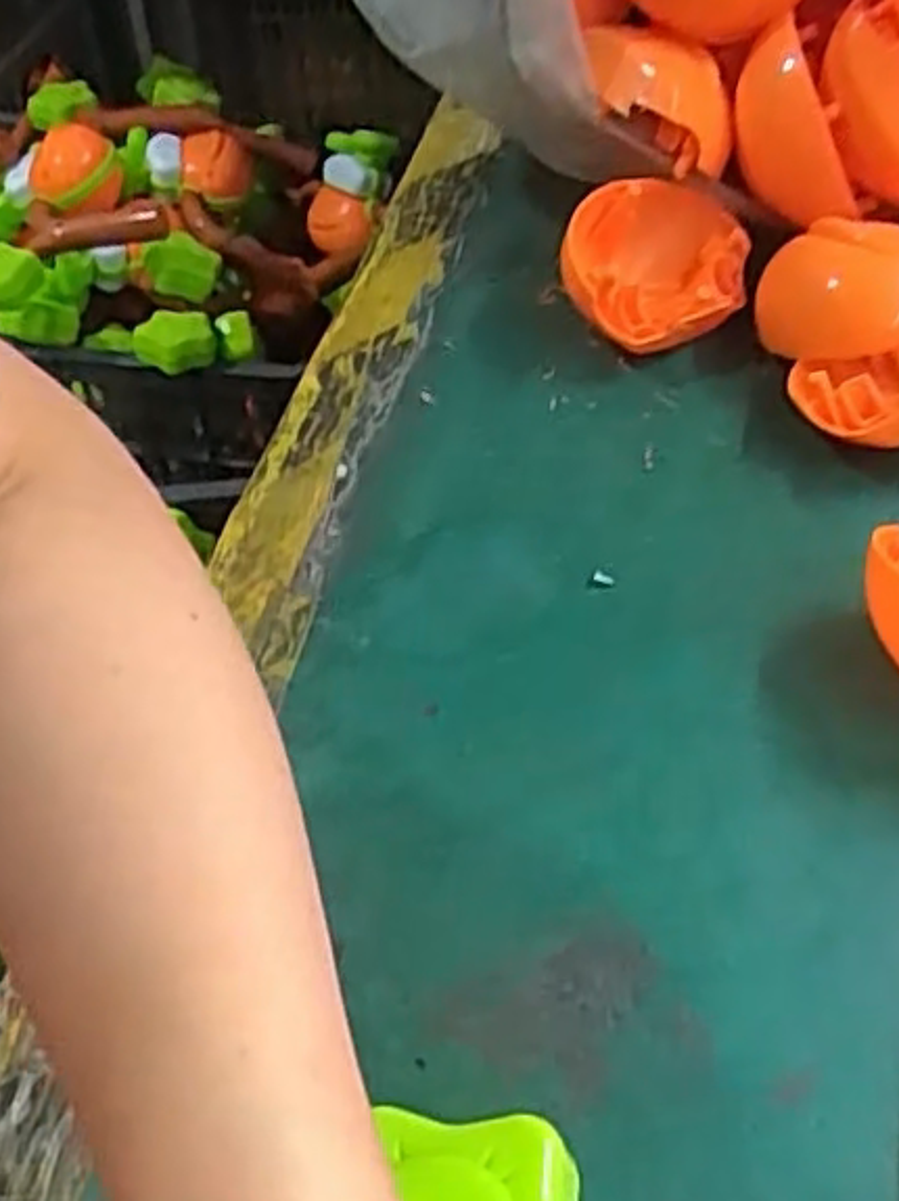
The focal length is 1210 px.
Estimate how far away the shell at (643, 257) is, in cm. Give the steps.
Opposite edges: (559, 266), (746, 266)
True size: about 8.0 cm
Size in pixels = 746 - 559 = 187 px
Depth = focal length * true size / size in pixels = 1210 * 8.0 / 187 = 51.8 cm
